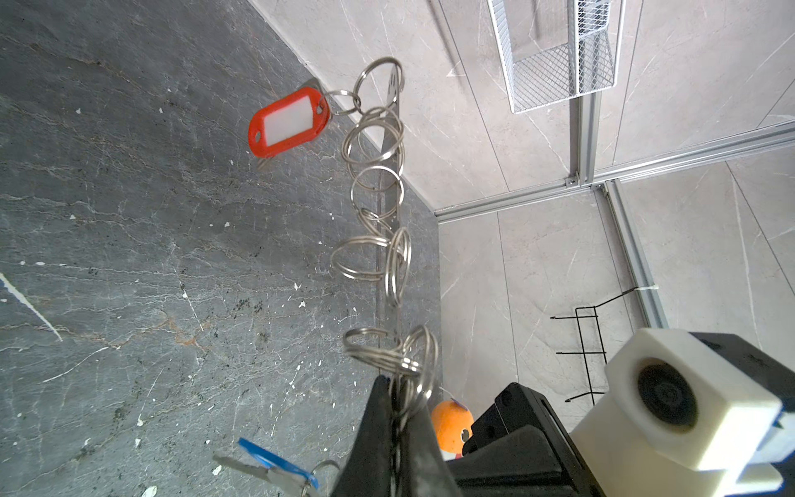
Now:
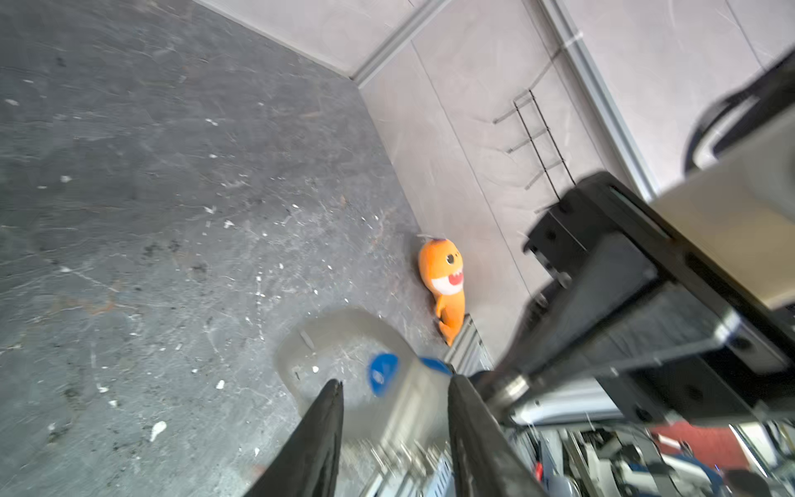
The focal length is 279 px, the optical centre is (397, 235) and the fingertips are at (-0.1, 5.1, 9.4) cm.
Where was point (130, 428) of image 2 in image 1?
[131, 479]
